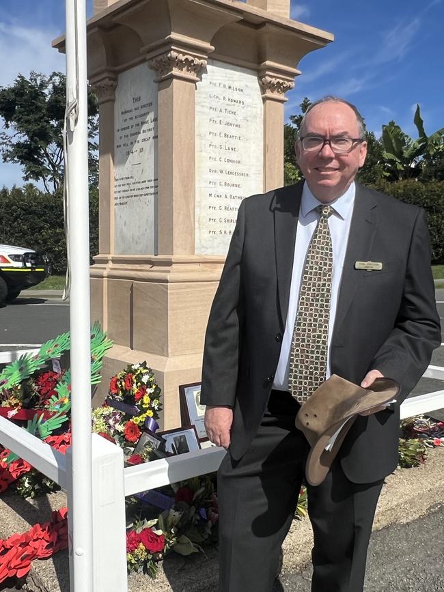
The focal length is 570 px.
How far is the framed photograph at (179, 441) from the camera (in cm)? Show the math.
Opposite edges: (163, 445), (197, 437)
Actual span ≈ 18.7 cm
Span in the image = √((197 − 163)² + (445 − 437)²) = 35 px
Depth = focal length × actual span / span in the image = 570 × 18.7 / 35 = 304.5 cm
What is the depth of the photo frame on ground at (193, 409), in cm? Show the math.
Opposite edges: (194, 383), (200, 442)
Actual span ≈ 37.2 cm
Span in the image = √((200 − 194)² + (442 − 383)²) = 59 px
Depth = focal length × actual span / span in the image = 570 × 37.2 / 59 = 359.4 cm
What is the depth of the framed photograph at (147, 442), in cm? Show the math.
Opposite edges: (137, 442), (163, 442)
Actual span ≈ 13.8 cm
Span in the image = 163 − 137 = 26 px
Depth = focal length × actual span / span in the image = 570 × 13.8 / 26 = 302.5 cm
